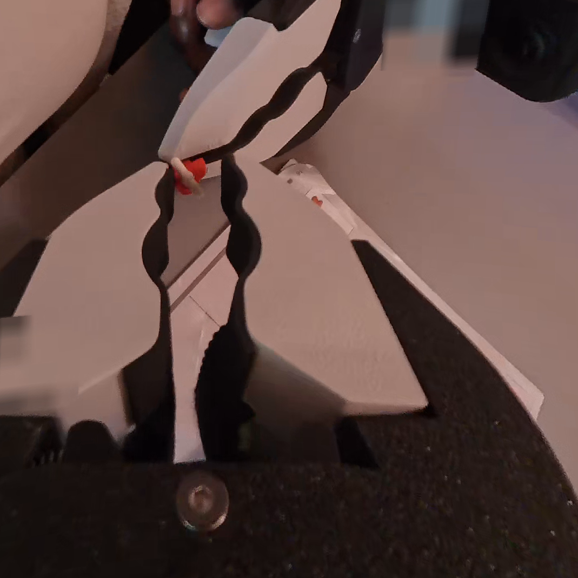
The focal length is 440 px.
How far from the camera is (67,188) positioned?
0.175 m

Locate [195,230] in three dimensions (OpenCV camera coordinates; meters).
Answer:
(-0.045, -0.029, 0.201)

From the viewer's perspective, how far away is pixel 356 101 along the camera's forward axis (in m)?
0.273

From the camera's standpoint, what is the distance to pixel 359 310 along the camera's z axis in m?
0.084

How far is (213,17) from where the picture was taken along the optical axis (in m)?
0.146

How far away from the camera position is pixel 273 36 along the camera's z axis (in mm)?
132

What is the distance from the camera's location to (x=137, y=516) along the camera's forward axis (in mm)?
52

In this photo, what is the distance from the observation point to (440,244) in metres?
0.271

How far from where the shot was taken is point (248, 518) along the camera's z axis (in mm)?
54

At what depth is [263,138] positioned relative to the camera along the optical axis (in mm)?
164

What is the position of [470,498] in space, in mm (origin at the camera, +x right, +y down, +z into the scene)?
(21, 24, 65)

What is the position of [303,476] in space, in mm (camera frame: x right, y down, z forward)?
(1, 21, 58)
